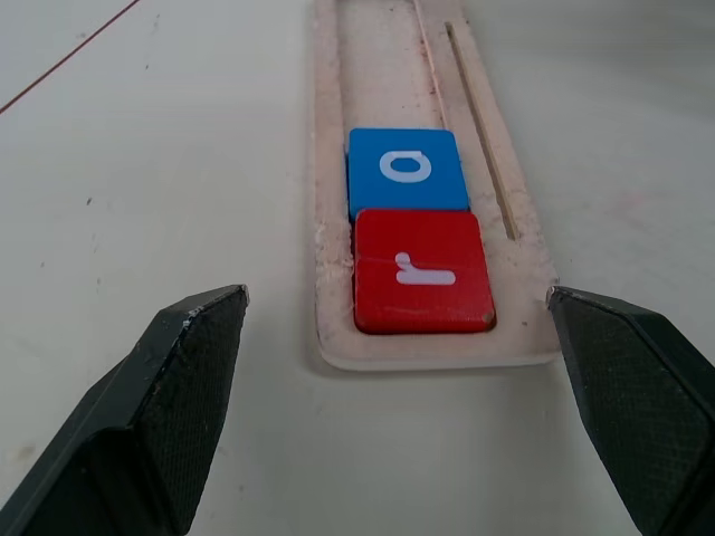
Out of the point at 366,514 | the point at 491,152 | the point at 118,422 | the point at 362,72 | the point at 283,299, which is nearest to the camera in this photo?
the point at 118,422

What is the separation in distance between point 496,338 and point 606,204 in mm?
62

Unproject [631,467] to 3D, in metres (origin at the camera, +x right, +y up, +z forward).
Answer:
(0.044, -0.032, 0.070)

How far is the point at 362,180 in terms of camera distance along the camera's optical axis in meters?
0.117

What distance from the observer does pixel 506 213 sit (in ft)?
0.401

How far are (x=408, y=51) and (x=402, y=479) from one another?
0.478 feet

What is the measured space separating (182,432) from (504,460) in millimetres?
65

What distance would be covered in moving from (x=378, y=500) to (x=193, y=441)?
0.130ft

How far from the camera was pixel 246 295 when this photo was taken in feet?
0.344

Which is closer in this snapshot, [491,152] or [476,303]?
[476,303]

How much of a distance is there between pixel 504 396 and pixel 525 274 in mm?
31

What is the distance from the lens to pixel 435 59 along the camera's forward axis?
6.34 inches

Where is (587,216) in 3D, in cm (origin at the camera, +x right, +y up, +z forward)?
(6.7, 1.6, 12.7)

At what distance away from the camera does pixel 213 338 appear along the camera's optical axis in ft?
0.270

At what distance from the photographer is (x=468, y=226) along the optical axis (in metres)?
0.110

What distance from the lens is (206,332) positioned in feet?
0.257

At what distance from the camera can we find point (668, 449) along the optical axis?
2.46 inches

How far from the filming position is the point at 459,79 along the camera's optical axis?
6.11 inches

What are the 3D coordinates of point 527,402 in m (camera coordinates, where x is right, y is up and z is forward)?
(0.039, -0.031, 0.100)

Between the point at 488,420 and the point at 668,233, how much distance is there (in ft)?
0.259

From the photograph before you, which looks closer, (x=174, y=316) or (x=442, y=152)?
(x=174, y=316)

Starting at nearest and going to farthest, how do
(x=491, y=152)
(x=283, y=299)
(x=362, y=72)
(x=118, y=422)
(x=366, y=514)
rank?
(x=118, y=422), (x=366, y=514), (x=283, y=299), (x=491, y=152), (x=362, y=72)
